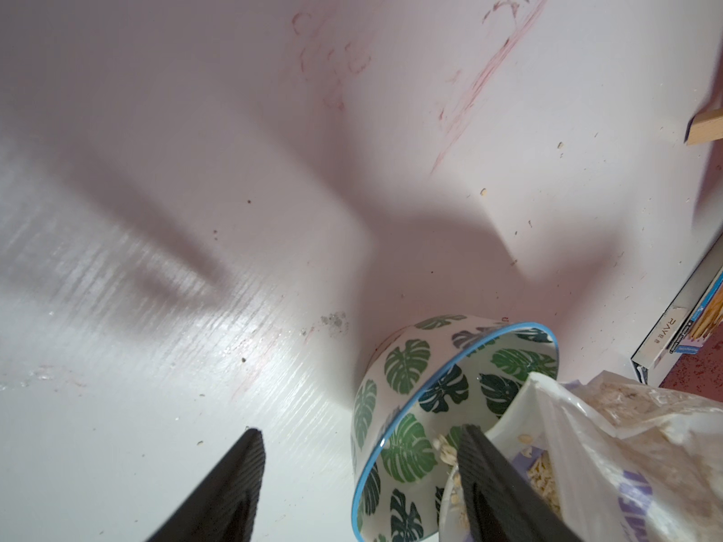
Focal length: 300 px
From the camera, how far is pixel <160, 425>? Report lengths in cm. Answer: 12.4 centimetres
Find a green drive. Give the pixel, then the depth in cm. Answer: not in this picture
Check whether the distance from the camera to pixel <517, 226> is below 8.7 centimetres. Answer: no
